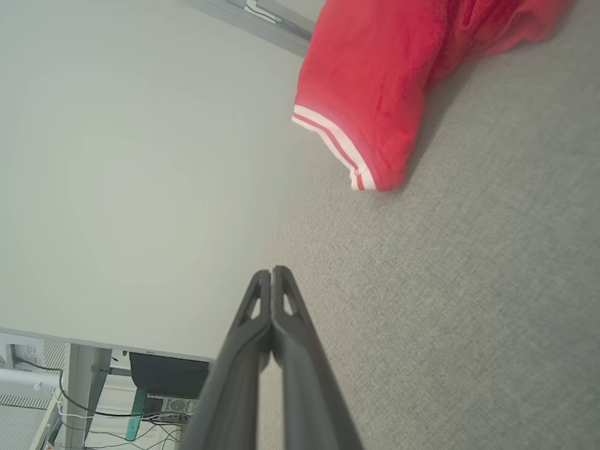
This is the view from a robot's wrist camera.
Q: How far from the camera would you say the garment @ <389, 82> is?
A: 7.1 inches.
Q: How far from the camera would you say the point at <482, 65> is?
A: 6.9 inches.
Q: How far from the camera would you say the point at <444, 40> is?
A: 6.4 inches.
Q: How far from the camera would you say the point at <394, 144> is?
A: 7.4 inches.
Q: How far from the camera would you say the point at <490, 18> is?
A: 6.0 inches.
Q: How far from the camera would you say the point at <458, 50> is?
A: 6.6 inches.
